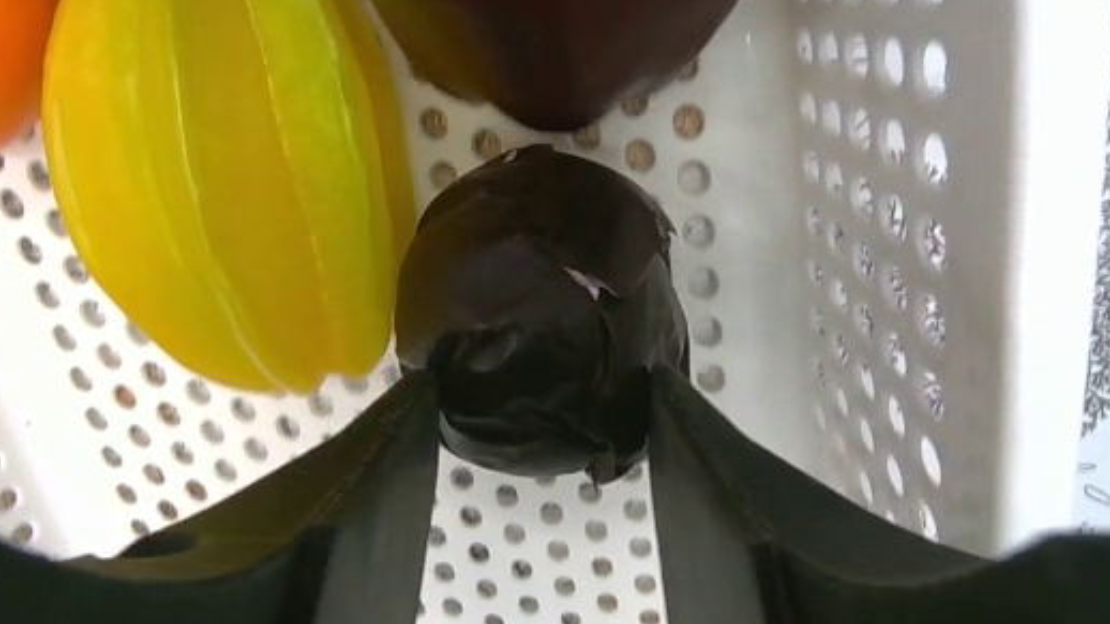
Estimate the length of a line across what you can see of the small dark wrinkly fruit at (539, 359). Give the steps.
Real span ~ 5.6 cm
Endpoints: (526, 475), (563, 153)
Span in the image = sqrt((563 - 526)**2 + (475 - 153)**2) = 324 px
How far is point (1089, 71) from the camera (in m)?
0.083
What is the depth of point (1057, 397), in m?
0.098
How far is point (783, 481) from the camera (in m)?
0.093
